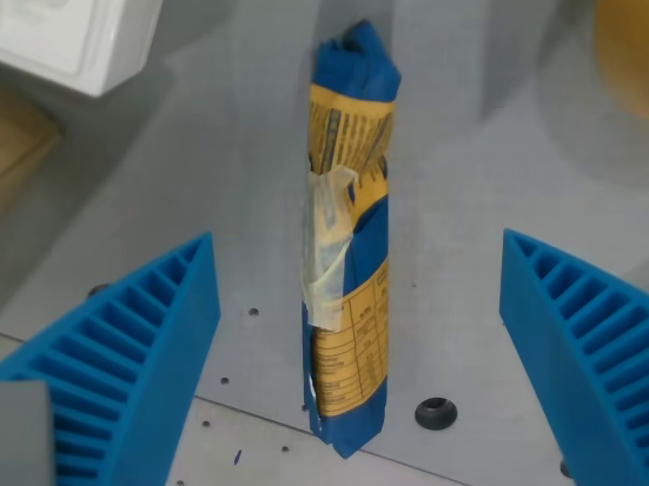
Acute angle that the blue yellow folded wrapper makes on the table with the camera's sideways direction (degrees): 89°
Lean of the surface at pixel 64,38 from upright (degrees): 84°
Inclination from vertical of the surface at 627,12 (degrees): 0°
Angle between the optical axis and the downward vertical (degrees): 26°
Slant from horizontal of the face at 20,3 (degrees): 55°
